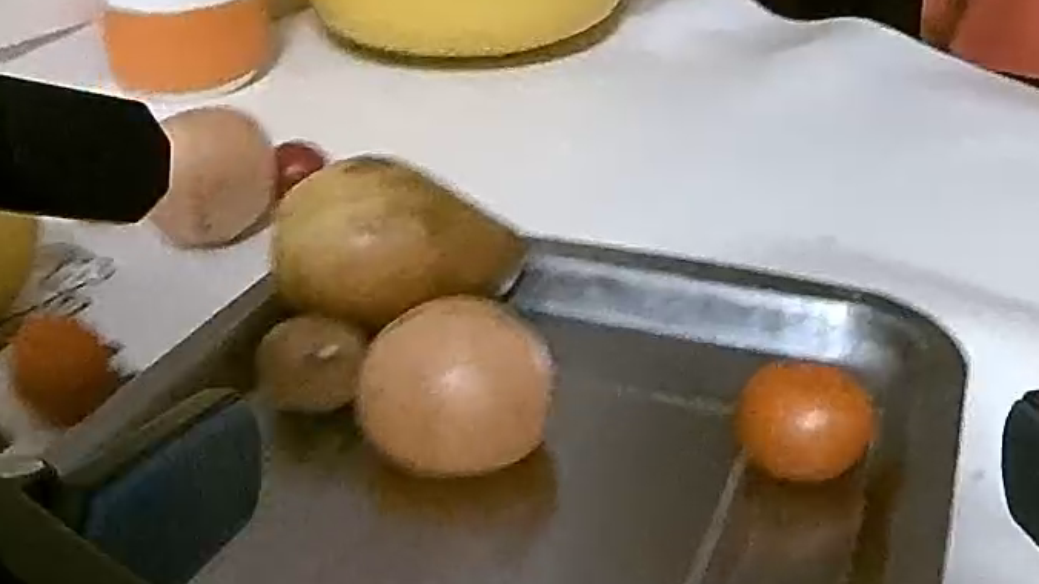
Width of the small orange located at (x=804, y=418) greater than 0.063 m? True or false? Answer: false
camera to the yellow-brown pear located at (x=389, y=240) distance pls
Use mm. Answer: The camera is 308 mm from the yellow-brown pear located at (x=389, y=240).
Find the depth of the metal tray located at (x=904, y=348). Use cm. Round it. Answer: Somewhere near 31 cm.
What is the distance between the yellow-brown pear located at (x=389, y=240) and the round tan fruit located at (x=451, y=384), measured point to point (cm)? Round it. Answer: Roughly 6 cm.
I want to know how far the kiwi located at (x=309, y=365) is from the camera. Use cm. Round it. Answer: Looks like 29 cm.
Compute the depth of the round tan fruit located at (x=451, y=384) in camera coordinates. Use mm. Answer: Roughly 264 mm.
